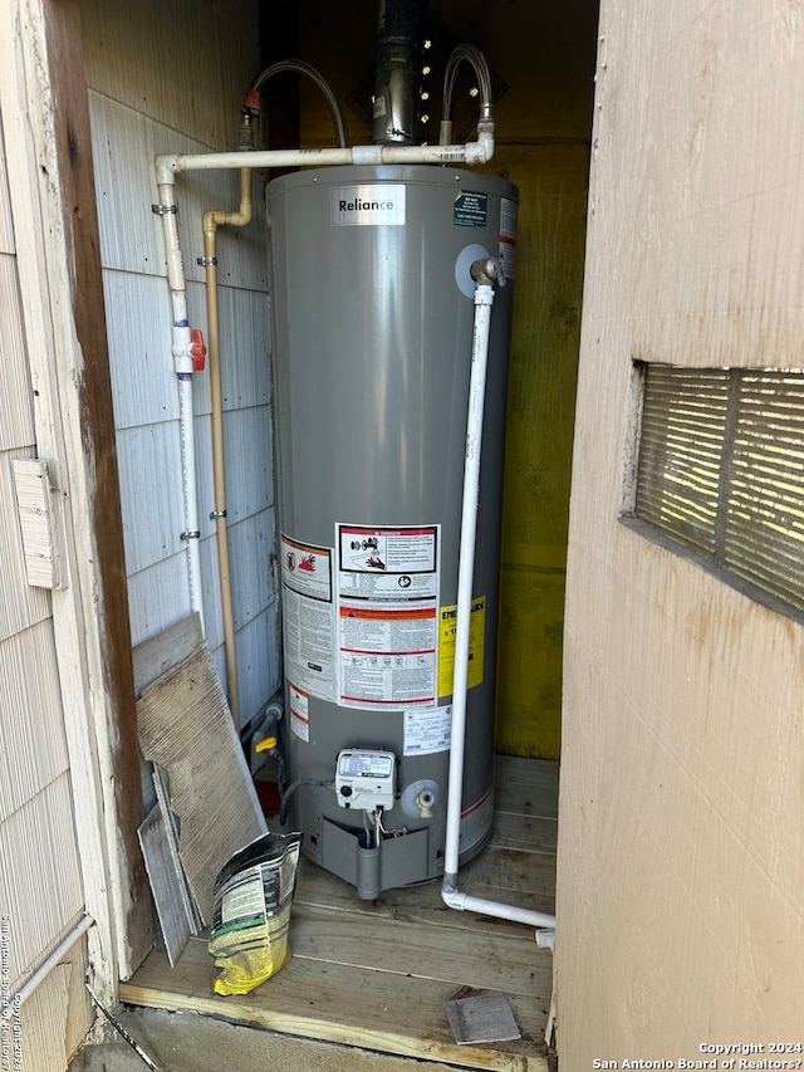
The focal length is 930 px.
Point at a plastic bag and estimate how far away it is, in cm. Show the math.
Position in the image: (254, 913)
Opposite edges: (234, 993), (273, 833)
Size in the image = √((273 − 234)² + (993 − 833)²) = 165 px
True size ≈ 28.2 cm
Distance = focal length × true size / size in the image = 930 × 28.2 / 165 = 158.9 cm
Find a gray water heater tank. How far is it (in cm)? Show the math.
Position in the image: (383, 503)
Opposite edges: (373, 895), (388, 166)
Size in the image = √((388 − 373)² + (895 − 166)²) = 729 px
True size ≈ 133.1 cm
Distance = focal length × true size / size in the image = 930 × 133.1 / 729 = 169.8 cm
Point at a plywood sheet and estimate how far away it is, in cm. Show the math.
Position in the image: (200, 771)
Opposite edges: (180, 665), (207, 921)
Size in the image = √((207 − 180)² + (921 − 665)²) = 257 px
True size ≈ 48.8 cm
Distance = focal length × true size / size in the image = 930 × 48.8 / 257 = 176.6 cm
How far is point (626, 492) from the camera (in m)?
1.052
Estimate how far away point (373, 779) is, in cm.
172.0
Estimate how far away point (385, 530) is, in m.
1.684
